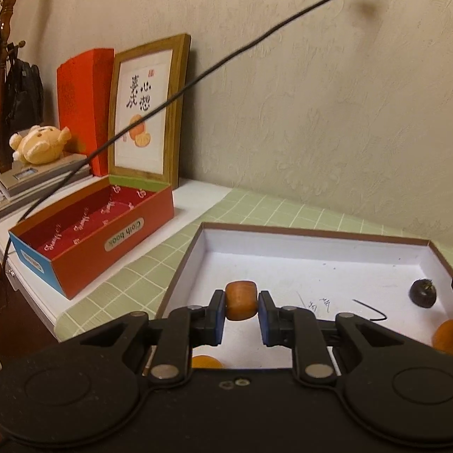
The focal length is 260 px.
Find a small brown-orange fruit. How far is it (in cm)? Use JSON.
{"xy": [241, 304], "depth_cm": 13.6}
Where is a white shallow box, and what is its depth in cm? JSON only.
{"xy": [211, 239], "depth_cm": 33.8}
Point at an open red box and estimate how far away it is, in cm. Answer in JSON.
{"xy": [91, 235], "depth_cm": 27.1}
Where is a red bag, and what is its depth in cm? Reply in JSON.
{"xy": [81, 102], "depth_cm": 54.1}
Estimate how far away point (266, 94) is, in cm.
44.3
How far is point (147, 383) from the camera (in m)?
0.055
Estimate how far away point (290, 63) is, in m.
0.394
